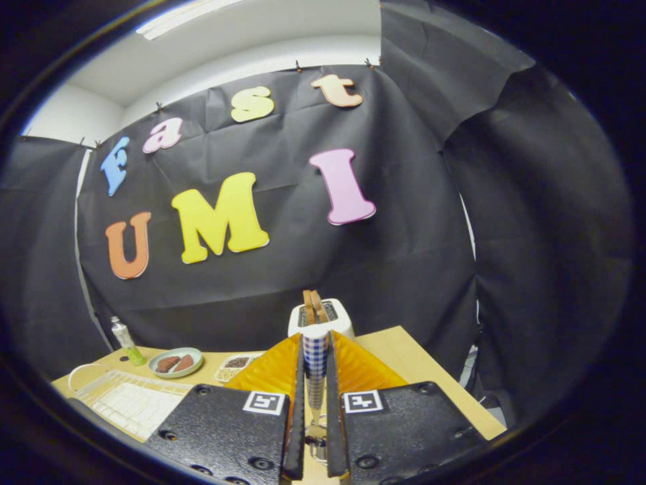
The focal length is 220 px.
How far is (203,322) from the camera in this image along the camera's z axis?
0.64m

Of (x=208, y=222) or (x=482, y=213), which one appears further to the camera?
(x=208, y=222)

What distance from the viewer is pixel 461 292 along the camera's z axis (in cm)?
66.6

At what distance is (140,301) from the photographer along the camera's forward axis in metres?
0.62

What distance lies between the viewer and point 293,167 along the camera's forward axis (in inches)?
28.23

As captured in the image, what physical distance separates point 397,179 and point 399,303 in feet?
1.62

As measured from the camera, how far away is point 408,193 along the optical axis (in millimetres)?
703

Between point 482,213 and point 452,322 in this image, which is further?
point 452,322

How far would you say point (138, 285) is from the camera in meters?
0.63

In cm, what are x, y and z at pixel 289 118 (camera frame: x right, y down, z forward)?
(-13.2, -57.8, 73.1)

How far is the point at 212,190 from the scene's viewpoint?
693mm

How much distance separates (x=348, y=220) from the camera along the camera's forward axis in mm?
693

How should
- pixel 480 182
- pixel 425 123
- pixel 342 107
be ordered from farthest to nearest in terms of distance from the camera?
1. pixel 342 107
2. pixel 425 123
3. pixel 480 182

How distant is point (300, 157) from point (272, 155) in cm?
10.2

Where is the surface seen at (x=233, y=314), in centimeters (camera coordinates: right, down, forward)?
(-30.4, 27.8, 65.5)

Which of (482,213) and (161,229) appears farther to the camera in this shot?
(161,229)

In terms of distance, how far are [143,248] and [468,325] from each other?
1.35 meters

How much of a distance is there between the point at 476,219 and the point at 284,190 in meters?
0.67

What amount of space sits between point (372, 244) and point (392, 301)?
0.23 meters

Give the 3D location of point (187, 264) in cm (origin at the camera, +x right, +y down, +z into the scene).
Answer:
(-48.5, 8.7, 66.4)

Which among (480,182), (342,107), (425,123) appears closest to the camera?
(480,182)

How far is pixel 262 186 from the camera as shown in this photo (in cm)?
70.6

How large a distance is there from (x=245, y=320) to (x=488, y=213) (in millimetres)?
890
